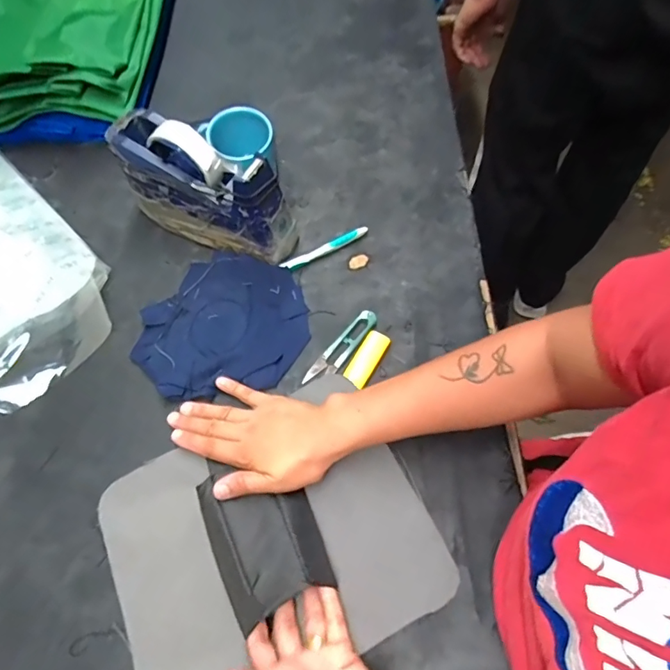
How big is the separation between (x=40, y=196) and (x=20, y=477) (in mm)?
364

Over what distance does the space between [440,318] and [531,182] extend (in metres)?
0.760

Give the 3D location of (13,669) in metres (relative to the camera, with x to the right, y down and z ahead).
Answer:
(-0.257, 0.268, 0.381)

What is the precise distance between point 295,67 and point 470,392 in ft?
1.975

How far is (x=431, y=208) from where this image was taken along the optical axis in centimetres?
58.4

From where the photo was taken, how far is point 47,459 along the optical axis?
463mm

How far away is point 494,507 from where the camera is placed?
415 mm

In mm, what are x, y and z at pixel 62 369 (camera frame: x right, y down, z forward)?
(-290, 36, 506)

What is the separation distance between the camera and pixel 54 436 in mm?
474

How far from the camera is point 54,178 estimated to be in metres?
0.649

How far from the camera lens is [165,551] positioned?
1.350 feet

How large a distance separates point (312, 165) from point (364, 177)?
0.077m

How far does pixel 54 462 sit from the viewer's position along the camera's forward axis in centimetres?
46.1

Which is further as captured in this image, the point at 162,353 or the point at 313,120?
the point at 313,120

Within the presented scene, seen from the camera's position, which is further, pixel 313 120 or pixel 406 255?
pixel 313 120

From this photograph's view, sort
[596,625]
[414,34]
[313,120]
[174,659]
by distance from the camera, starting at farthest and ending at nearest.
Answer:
[414,34]
[313,120]
[174,659]
[596,625]

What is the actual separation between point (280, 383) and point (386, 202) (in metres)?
0.264

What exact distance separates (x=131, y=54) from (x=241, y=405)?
21.02 inches

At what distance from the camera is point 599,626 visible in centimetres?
20.8

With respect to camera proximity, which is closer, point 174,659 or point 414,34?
point 174,659

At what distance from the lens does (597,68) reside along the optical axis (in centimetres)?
76.0

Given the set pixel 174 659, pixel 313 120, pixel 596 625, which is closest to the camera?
pixel 596 625

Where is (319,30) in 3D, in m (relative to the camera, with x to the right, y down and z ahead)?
(-0.024, -0.486, 0.759)
